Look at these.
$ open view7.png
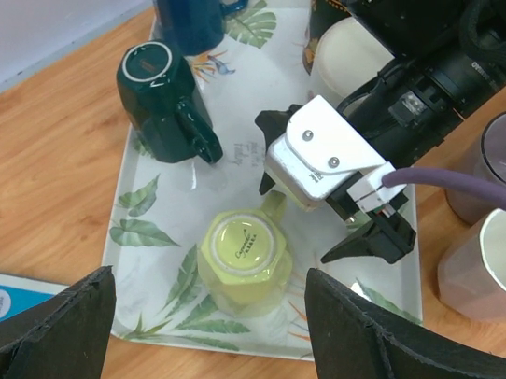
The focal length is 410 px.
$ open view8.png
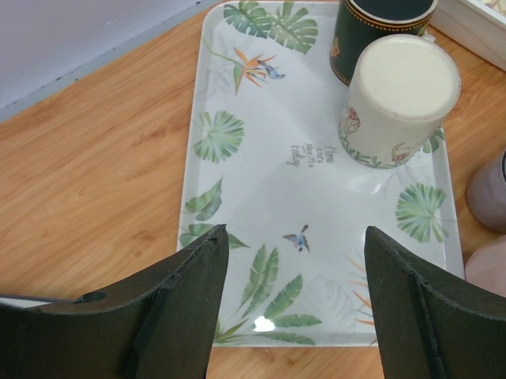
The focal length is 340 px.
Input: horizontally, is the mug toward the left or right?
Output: Right.
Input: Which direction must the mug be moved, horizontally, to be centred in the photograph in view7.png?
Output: Right.
